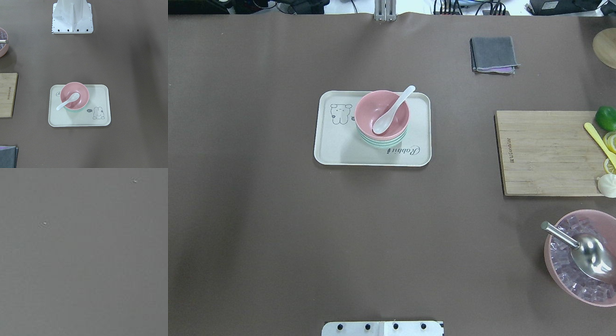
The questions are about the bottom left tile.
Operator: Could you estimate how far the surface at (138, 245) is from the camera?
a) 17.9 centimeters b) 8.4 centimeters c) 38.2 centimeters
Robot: c)
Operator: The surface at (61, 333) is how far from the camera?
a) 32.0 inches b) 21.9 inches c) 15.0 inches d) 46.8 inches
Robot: c)
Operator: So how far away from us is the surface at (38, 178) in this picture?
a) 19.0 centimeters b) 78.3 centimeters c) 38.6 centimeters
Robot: c)
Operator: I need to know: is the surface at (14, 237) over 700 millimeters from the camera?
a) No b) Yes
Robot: a)
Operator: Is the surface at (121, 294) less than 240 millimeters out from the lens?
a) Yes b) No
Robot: b)
